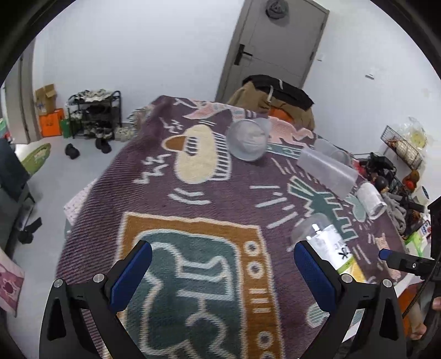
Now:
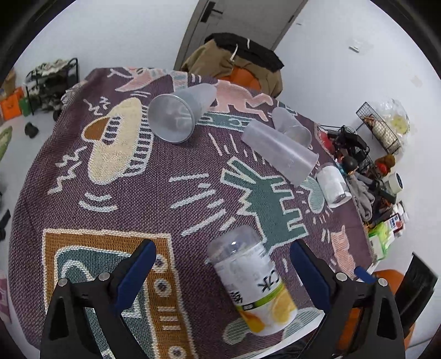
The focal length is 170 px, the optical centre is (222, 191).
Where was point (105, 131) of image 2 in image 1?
[185, 146]
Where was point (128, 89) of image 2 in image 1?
[194, 118]
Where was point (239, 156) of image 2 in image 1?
[298, 176]
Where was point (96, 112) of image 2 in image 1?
[171, 130]
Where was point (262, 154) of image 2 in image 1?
[313, 175]
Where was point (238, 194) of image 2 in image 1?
[303, 202]
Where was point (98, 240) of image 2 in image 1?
[191, 226]
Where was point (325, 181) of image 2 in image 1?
[363, 196]
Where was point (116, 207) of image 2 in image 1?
[209, 202]
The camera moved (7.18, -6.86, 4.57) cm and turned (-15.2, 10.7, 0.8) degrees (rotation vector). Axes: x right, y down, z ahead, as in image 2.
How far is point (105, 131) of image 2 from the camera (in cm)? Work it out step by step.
Same point in image 1: (185, 146)
Lens distortion: too large to triangulate
Estimated depth ≈ 23.3 cm
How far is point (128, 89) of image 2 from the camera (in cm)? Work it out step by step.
Same point in image 1: (194, 118)
Lens distortion: too large to triangulate
Estimated depth ≈ 30.8 cm
